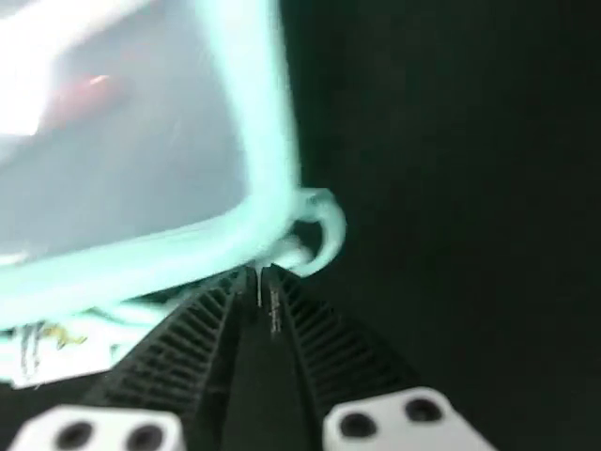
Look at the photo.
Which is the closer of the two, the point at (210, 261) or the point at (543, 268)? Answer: the point at (210, 261)
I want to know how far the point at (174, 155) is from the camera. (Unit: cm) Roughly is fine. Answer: 15 centimeters
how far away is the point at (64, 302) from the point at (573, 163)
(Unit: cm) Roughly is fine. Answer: 18 centimeters
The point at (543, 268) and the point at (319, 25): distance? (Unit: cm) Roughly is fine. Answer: 12 centimeters
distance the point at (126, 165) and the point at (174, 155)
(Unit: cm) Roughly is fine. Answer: 2 centimeters
